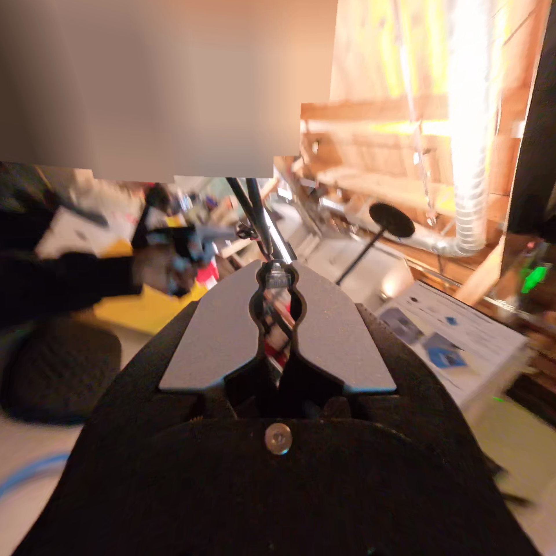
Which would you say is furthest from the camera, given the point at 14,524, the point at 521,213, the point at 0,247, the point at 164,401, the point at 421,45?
the point at 421,45

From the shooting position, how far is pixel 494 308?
3.816 m

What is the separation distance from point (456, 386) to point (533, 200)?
2128mm

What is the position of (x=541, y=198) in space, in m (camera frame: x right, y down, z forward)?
(2.068, -0.623, 1.829)

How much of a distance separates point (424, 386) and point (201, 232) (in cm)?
33.4

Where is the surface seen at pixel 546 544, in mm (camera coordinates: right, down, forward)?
(3178, 3161, 2763)

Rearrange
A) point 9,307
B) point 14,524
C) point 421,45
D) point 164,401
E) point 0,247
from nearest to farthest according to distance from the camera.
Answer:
point 164,401, point 14,524, point 9,307, point 0,247, point 421,45

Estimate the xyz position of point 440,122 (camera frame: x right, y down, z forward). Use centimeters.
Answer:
(151.9, -146.2, 218.7)

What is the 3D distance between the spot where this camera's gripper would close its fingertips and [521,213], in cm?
249.0

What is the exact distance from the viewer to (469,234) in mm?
2541

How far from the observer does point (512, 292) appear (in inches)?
124.36

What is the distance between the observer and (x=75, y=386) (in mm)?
308

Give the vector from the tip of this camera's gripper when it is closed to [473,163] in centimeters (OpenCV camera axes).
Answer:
(156.2, -90.5, 172.0)

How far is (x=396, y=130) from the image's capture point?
8.628ft

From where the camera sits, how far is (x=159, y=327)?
0.538m

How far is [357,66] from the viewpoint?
2.792 metres

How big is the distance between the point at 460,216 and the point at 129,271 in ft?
9.766

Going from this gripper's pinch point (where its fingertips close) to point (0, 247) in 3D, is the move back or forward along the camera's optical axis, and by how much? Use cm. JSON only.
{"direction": "forward", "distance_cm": 44.1}

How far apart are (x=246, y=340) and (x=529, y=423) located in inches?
304.64

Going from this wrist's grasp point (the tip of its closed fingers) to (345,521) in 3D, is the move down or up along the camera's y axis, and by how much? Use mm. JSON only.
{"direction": "down", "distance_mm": 50}

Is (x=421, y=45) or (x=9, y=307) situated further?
(x=421, y=45)

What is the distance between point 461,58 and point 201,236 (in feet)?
6.535

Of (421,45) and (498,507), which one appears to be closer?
(498,507)

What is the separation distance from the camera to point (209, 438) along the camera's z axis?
4.9 cm

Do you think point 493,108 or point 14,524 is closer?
point 14,524

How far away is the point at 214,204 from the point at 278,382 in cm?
480.9

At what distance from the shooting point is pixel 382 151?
3.629 meters
